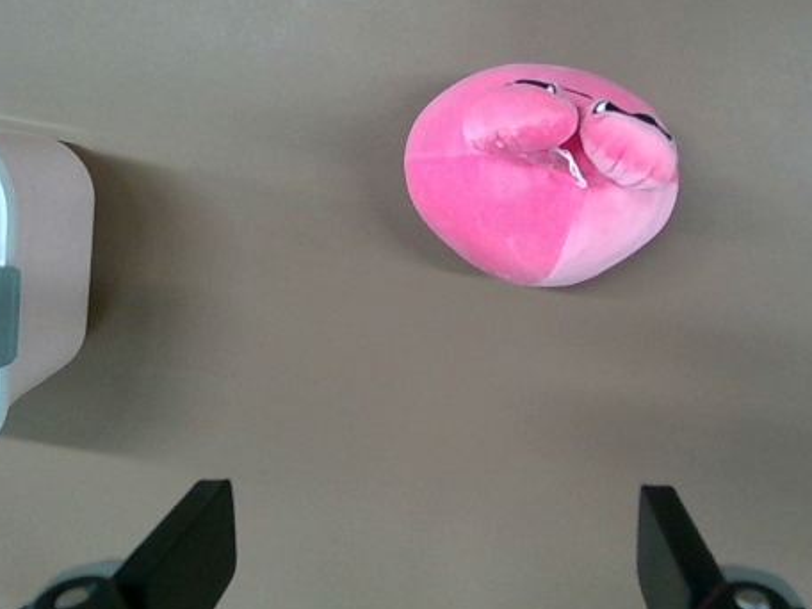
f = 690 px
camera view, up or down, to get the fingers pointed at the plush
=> up
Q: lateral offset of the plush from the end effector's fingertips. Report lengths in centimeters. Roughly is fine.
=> right: 4 cm
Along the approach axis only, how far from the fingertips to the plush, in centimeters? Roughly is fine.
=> 23 cm
